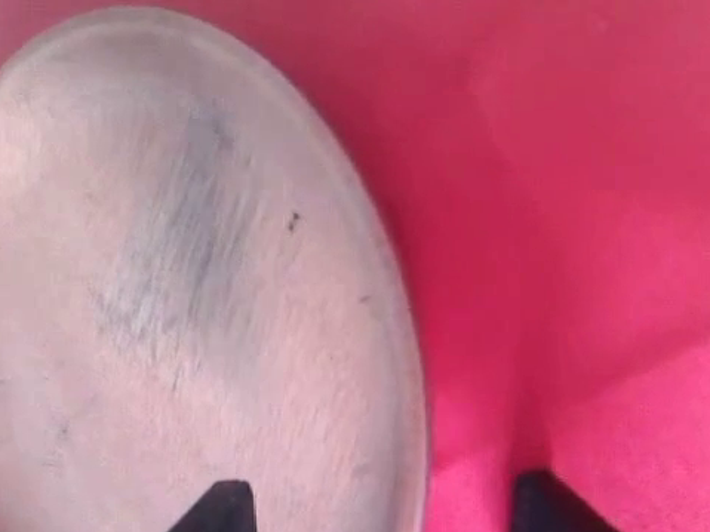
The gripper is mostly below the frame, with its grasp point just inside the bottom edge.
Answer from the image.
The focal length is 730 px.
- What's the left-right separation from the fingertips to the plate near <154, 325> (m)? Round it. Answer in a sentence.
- Laterally, the plate near <154, 325> lies away from the gripper tips by 0.05 m left.
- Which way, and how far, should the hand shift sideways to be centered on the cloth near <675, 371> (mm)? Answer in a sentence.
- The left/right displacement of the cloth near <675, 371> relative to the tool tip is 42 mm right.
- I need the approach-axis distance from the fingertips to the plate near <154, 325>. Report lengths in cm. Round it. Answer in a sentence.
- The forward distance from the fingertips along the gripper's axis to the plate near <154, 325> is 5 cm.
